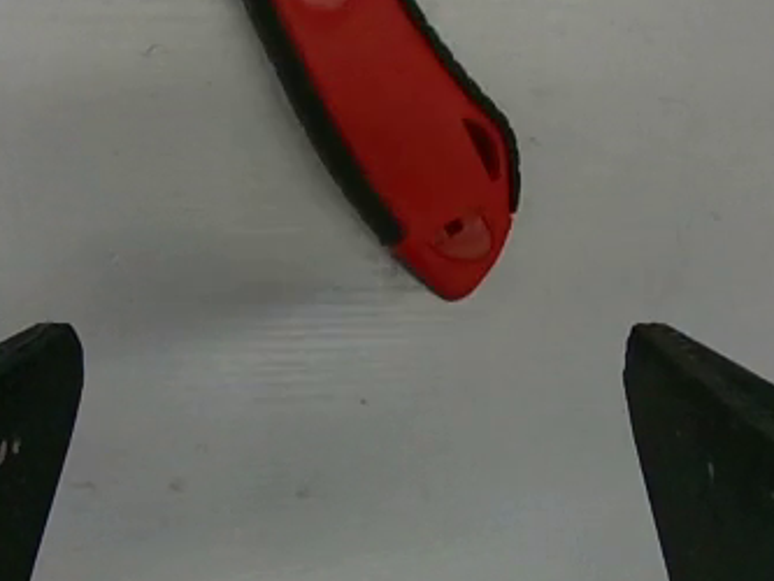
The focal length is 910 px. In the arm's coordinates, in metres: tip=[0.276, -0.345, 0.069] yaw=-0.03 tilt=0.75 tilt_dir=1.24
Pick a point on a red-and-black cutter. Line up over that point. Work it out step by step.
Red-and-black cutter: at (417, 147)
Going straight down, the gripper lands at: (283, 263)
Error right in the image ≈ 0.027 m
Error up in the image ≈ 0.028 m
Image right, in the arm's axes = (cos(yaw), sin(yaw)) = (cos(-0.03), sin(-0.03)) = (1.000, -0.030)
Image up, in the arm's axes = (-sin(yaw), cos(yaw)) = (0.030, 1.000)
Move = error right · image right + error up · image up = 0.027 · (1.000, -0.030) + 0.028 · (0.030, 1.000) = (0.028, 0.027) m
Target = tip + move = (0.276, -0.345) + (0.028, 0.027) = (0.304, -0.318) m
Distance to move = √(0.028² + 0.027²) = 0.039 m
Lined up before moving (within 0.02 m)? 0.039 ≥ 0.02, so no
